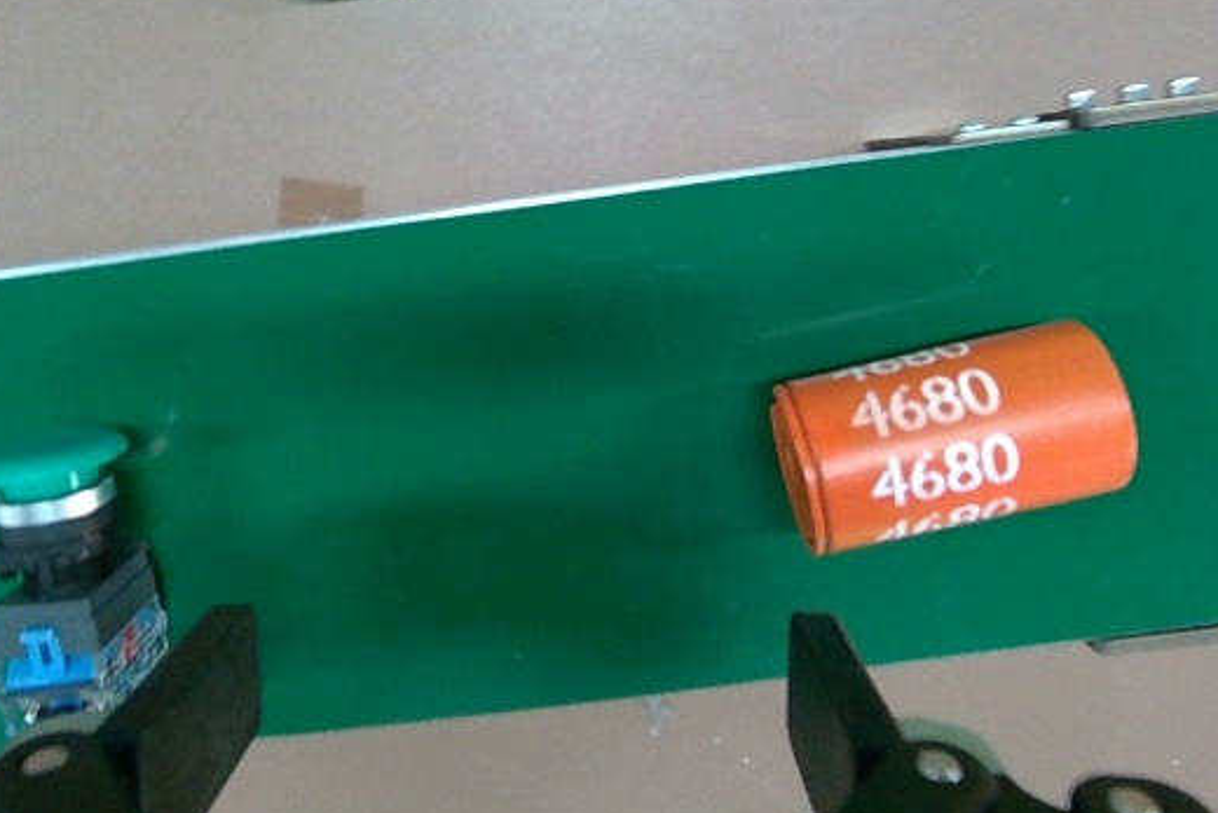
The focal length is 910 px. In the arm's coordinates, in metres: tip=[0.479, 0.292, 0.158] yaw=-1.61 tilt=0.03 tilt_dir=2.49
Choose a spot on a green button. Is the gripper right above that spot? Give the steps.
Green button: pixel (40, 467)
Where the gripper would land: (555, 471)
Gap right in the picture ≈ -0.137 m
Gap up in the picture ≈ 0.007 m
Picture right, in the arm's axes = (cos(yaw), sin(yaw)) = (cos(-1.61), sin(-1.61)) = (-0.039, -0.999)
Picture up, in the arm's axes = (-sin(yaw), cos(yaw)) = (0.999, -0.039)
Move = gap right × picture right + gap up × picture up = -0.137 × (-0.039, -0.999) + 0.007 × (0.999, -0.039) = (0.012, 0.137) m
Target = tip + move = (0.479, 0.292) + (0.012, 0.137) = (0.491, 0.429) m
Distance to move = √(0.012² + 0.137²) = 0.138 m
Lined up (within 0.02 m)? 0.138 ≥ 0.02, so no
